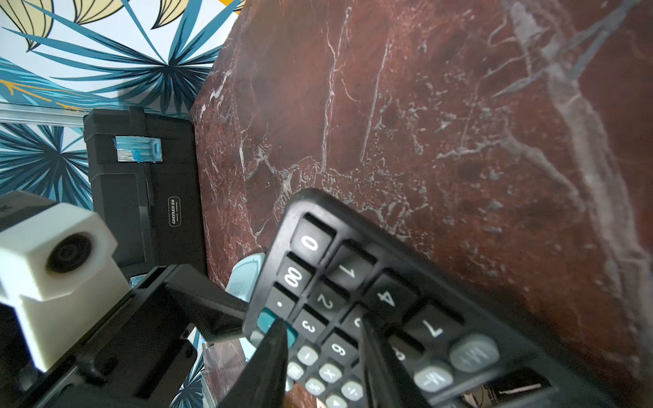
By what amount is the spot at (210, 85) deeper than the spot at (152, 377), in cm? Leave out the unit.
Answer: 24.7
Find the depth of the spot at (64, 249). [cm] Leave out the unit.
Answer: 10.7
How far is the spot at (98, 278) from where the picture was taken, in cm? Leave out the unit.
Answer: 13.4
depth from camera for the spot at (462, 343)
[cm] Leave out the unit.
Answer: 7.7
